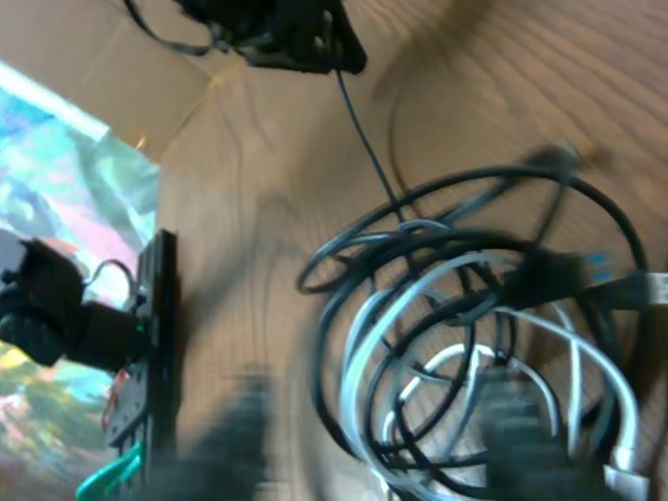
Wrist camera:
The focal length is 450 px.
Question: hmm, the plug near (625, 482)... left of my hand or right?
Answer: Right.

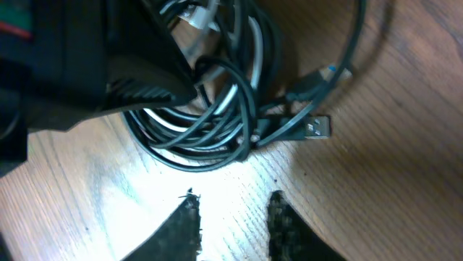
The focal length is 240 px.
Question: hmm, the small connector near (317, 123)... left of my hand or right?
Answer: Right.

